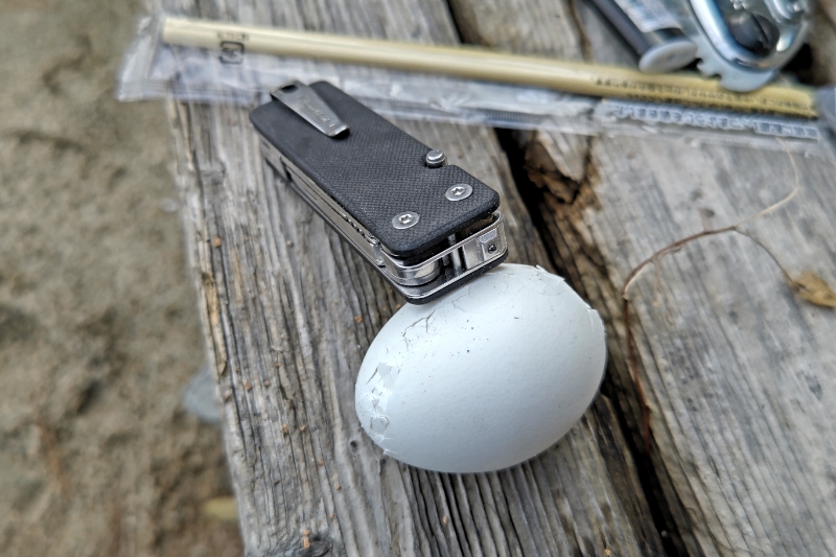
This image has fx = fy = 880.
> Report the longest visible dimension of the cracked eggshell. Report lengths in centimetres. Answer in JSON.
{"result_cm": 5}
> Grasp planning: width of the textured black handle scale? Report lengths in centimetres. Answer in JSON.
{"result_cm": 2}
> To grasp the cracked eggshell, what opening width is needed? Report lengths in centimetres. Answer in JSON.
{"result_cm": 4}
> how wide would u say the black multi-tool @ x=381, y=190 is
Report lengths in centimetres. Answer in JSON.
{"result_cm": 3}
> Give me the depth of the black multi-tool @ x=381, y=190. Report lengths in centimetres. Answer in JSON.
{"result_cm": 19}
> How long would the black multi-tool @ x=381, y=190 be if I held it up to a ruler? Report lengths in centimetres. Answer in JSON.
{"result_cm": 6}
> Nearer to camera: the cracked eggshell, or the plastic chopstick wrapper? Answer in JSON.
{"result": "cracked eggshell"}
